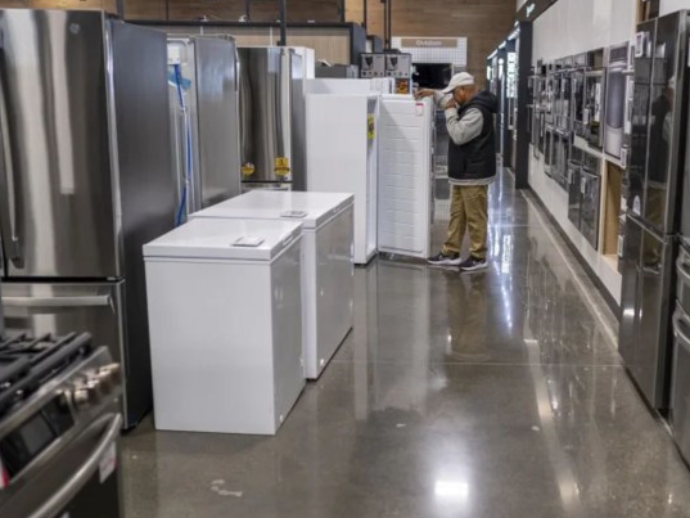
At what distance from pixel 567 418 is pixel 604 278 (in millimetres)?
2323

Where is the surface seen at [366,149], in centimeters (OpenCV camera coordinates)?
(19, -91, 660)

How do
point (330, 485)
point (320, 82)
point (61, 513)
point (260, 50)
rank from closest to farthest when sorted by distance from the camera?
point (61, 513), point (330, 485), point (260, 50), point (320, 82)

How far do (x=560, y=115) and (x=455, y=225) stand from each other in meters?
2.00

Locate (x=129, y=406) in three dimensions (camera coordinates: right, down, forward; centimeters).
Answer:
(-98, 68, 383)

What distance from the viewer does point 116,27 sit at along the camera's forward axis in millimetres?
3470

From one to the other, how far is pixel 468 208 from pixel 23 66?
4.36 meters

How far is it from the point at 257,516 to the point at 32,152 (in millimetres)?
1768

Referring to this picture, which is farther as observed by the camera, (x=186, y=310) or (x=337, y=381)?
(x=337, y=381)

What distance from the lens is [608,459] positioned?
3.42m

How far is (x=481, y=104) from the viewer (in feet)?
22.0

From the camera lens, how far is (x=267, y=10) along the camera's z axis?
66.4ft

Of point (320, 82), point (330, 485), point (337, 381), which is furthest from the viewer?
point (320, 82)

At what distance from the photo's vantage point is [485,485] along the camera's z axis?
10.7 ft

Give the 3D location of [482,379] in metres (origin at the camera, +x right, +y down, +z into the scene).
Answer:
(0.78, 0.68, 4.42)

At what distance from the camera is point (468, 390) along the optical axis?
4268 millimetres

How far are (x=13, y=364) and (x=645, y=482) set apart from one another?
8.41 feet

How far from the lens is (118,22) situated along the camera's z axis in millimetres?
3508

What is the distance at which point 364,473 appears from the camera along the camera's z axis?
3378 mm

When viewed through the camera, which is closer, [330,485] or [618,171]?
[330,485]

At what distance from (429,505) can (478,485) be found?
0.26m

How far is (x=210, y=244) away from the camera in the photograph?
3.63m
